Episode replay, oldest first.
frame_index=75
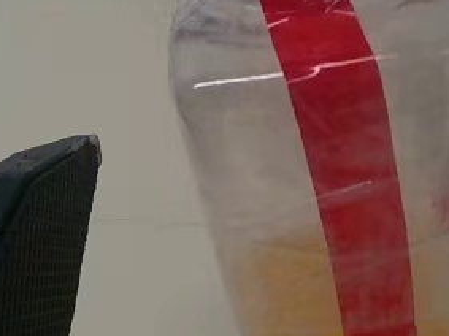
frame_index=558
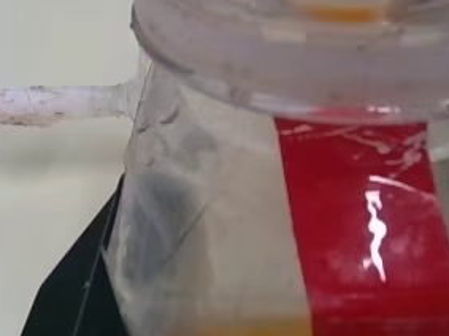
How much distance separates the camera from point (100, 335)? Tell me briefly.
Point (100, 335) sits about 6.5 centimeters away.

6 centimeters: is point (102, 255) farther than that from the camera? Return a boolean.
True

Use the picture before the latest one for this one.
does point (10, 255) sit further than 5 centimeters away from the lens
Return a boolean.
True

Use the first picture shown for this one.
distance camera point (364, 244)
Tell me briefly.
Around 9.0 centimeters.

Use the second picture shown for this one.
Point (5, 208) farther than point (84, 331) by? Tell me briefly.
Roughly 20.5 centimeters.

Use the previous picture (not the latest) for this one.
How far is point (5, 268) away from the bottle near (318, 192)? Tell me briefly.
Best guess: 3.9 centimeters.

